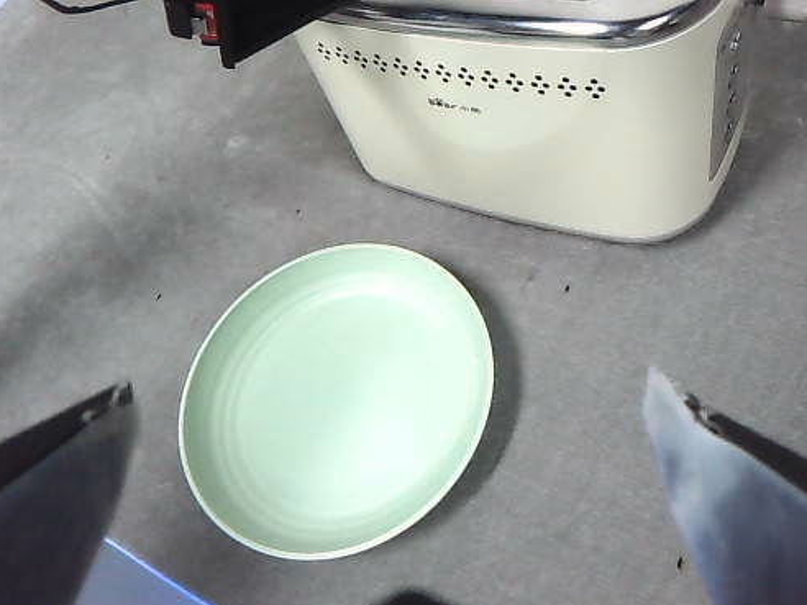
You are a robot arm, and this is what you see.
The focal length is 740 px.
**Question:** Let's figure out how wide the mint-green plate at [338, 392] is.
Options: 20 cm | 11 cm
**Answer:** 20 cm

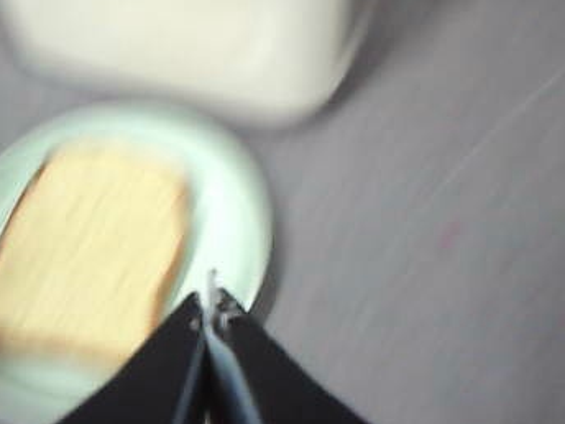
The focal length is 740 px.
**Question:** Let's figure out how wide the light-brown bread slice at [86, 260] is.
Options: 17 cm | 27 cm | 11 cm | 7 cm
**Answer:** 11 cm

